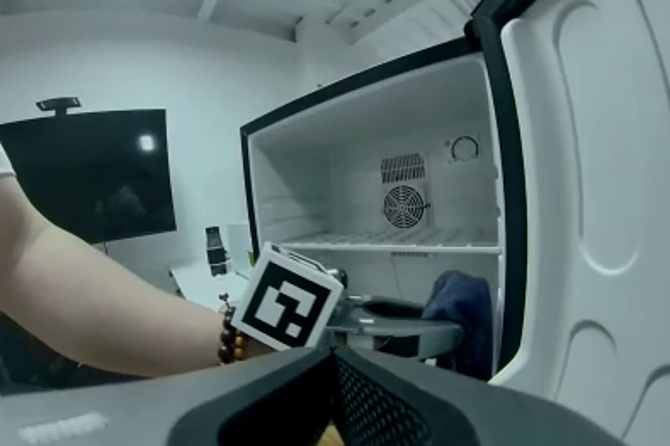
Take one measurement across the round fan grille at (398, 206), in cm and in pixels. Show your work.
True span: about 8.2 cm
Opposite edges: (383, 206), (425, 206)
Span in the image = 425 - 383 = 42 px
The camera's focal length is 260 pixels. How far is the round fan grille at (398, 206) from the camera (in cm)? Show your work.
Depth = focal length * true span / span in the image = 260 * 8.2 / 42 = 50.8 cm
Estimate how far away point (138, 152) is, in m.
1.218
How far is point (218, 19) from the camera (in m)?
1.808
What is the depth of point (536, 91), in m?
0.125
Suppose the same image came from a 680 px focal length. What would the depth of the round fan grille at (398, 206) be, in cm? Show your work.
Depth = focal length * true span / span in the image = 680 * 8.2 / 42 = 132.8 cm
